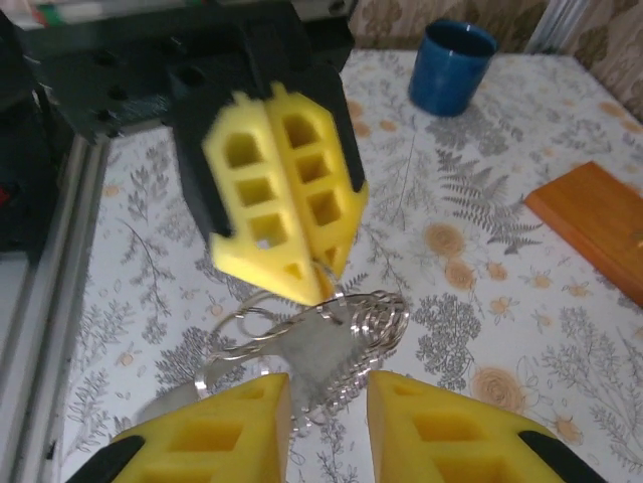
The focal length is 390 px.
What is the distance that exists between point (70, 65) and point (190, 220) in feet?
0.907

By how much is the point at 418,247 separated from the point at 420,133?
0.178 m

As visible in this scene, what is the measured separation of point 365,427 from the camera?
275mm

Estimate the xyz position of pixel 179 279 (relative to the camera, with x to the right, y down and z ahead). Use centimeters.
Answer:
(-12.1, 3.2, 32.5)

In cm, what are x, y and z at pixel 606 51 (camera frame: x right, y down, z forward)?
(45.3, -30.4, 62.3)

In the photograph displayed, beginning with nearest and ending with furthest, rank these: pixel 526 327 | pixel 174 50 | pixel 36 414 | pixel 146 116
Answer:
pixel 174 50 < pixel 146 116 < pixel 36 414 < pixel 526 327

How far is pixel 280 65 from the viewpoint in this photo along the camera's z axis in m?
0.110

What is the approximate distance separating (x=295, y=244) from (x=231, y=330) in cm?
21.2

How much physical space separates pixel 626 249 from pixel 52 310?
0.520 m

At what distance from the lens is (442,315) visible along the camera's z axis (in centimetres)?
33.6

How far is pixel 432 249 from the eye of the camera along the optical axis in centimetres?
37.8

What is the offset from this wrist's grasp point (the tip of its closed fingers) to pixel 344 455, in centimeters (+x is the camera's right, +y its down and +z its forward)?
(1.2, 10.8, 16.9)

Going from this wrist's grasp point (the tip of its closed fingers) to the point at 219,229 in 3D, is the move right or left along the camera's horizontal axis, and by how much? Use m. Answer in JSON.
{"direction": "left", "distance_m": 0.030}

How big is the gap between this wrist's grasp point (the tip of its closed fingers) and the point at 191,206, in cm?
6.4

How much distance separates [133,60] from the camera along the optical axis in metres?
0.101

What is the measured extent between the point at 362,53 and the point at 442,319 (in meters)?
0.429

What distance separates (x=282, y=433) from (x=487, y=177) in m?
0.433

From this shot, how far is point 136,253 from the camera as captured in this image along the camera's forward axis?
0.335 meters

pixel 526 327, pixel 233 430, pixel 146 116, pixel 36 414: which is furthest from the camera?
pixel 526 327

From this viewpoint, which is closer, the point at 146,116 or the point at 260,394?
the point at 260,394

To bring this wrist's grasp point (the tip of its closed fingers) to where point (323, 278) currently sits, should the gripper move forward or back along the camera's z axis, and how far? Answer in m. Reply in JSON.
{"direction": "forward", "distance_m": 0.027}

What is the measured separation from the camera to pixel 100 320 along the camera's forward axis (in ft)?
0.973

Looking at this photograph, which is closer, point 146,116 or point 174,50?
point 174,50

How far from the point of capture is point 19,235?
32.2 centimetres

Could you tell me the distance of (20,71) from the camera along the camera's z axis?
0.954ft

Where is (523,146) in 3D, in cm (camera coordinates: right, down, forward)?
(25.4, -12.0, 49.5)

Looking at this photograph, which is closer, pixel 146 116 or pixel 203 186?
pixel 203 186
